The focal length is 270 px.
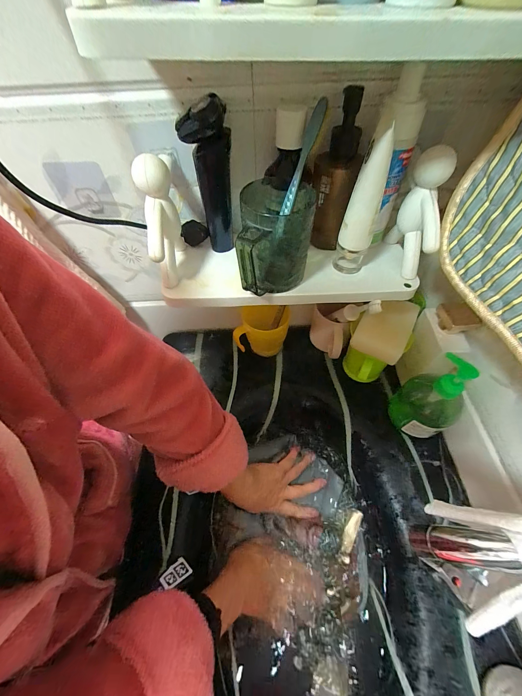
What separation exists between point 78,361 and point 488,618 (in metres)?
0.346

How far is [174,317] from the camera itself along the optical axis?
54.7 centimetres

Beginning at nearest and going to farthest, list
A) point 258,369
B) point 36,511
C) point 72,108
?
point 36,511 < point 72,108 < point 258,369

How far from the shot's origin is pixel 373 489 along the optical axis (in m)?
0.425

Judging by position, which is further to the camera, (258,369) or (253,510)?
(258,369)

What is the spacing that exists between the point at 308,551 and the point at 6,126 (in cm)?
66.4

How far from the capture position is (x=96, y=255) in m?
0.432

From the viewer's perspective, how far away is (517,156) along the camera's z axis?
239 millimetres

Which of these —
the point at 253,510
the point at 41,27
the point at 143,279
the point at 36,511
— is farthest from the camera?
the point at 143,279

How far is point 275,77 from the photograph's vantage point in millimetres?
260

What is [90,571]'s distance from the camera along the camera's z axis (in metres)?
0.309

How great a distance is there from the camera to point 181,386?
29.5 cm

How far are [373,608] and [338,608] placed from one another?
0.047 metres

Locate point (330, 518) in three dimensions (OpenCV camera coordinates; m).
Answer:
(0.114, 0.280, 0.442)

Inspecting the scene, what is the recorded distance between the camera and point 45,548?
0.547 ft

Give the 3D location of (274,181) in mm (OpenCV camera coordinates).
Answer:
(15, -186, 299)

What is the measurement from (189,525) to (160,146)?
1.795 feet

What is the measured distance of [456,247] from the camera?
0.292m

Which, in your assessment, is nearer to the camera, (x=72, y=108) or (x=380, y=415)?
(x=72, y=108)

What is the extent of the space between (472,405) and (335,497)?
9.90 inches

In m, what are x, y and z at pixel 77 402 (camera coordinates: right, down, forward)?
(-0.151, 0.045, 0.221)

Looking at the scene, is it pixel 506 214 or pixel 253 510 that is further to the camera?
pixel 253 510

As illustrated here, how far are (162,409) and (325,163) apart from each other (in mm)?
324
